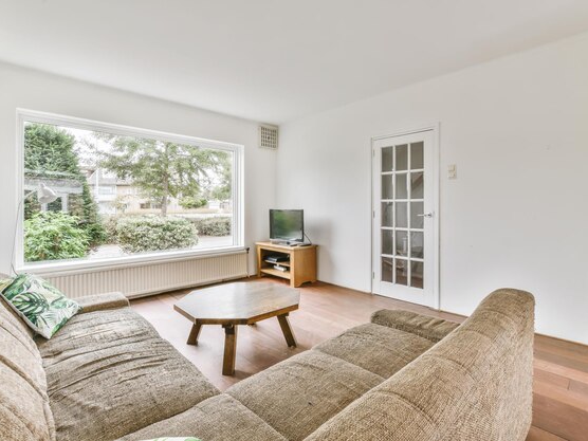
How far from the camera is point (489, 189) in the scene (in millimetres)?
2899

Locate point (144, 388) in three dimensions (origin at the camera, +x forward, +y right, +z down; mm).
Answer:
(1219, -586, 659)

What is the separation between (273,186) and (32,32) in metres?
3.31

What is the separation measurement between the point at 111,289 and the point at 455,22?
4126 millimetres

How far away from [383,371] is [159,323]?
239 centimetres

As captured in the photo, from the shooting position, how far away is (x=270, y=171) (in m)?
5.05

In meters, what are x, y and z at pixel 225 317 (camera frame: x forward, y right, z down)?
(2.06, -0.45, 0.64)

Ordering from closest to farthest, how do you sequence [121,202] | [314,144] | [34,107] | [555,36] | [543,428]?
[543,428] < [555,36] < [34,107] < [121,202] < [314,144]

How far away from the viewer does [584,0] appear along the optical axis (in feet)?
6.64

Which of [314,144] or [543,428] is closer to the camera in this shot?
[543,428]

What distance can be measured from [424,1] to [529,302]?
6.38ft

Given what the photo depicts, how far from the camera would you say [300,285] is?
432 centimetres

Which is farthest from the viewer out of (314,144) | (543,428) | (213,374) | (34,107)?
(314,144)

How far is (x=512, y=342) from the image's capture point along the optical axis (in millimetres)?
1020

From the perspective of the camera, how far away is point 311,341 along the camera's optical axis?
8.44 feet

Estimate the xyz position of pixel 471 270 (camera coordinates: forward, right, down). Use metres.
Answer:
(3.04, 1.74, 0.49)

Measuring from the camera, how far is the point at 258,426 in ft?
3.21

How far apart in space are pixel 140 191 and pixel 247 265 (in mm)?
1828

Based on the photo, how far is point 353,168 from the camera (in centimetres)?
402

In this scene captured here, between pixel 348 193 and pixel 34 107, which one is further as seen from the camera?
pixel 348 193

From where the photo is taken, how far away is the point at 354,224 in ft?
13.2

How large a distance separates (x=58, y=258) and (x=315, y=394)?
3.44 metres

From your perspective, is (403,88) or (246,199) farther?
(246,199)
